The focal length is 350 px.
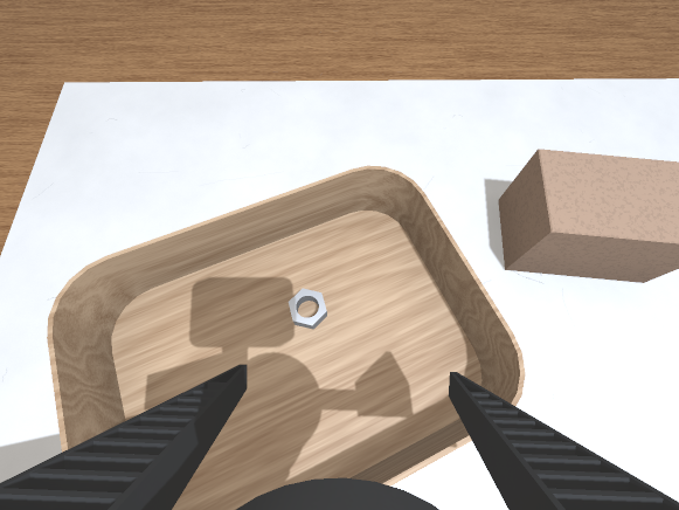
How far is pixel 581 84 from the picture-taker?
376 mm

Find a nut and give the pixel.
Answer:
(303, 298)

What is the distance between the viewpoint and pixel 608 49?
153.1 cm

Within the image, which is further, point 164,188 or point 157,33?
point 157,33

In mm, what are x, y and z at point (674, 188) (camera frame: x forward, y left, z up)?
(237, -236, 46)

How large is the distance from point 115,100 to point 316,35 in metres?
1.432

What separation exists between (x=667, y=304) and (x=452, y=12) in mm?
1799

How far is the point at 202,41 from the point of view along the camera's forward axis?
1.513 m

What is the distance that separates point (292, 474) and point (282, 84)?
35.5 centimetres

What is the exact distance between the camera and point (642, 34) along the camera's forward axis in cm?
157.7

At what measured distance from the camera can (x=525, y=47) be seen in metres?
1.529

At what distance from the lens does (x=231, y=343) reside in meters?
0.257

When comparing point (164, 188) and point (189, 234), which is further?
point (164, 188)

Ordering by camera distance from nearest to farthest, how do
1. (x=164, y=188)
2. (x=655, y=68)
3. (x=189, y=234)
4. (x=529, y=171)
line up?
(x=189, y=234) → (x=529, y=171) → (x=164, y=188) → (x=655, y=68)

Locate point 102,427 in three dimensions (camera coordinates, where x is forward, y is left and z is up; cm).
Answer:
(21.0, 14.3, -10.5)

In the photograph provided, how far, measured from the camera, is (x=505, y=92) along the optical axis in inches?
14.56

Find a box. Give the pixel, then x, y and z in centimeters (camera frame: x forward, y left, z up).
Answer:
(607,216), at (22.7, -18.0, 2.5)

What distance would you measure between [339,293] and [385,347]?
5.5cm

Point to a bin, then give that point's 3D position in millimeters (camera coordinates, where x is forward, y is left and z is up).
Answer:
(299, 377), at (247, 28, -88)

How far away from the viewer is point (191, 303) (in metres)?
0.269
